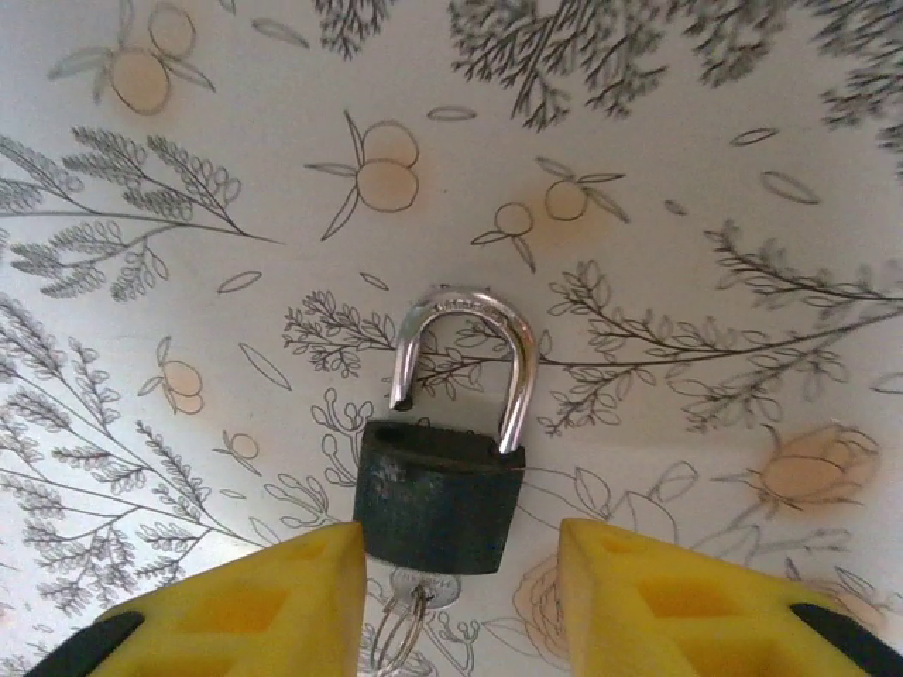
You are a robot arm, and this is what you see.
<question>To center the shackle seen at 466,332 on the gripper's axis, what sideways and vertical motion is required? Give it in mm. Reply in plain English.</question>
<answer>To center the shackle seen at 466,332 on the tool axis, the gripper moves 1 millimetre right and 29 millimetres up.</answer>
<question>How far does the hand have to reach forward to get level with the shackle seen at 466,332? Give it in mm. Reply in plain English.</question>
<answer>The approach depth from the fingertips to the shackle seen at 466,332 is about 25 millimetres.</answer>
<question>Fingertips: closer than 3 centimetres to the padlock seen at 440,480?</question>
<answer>yes</answer>
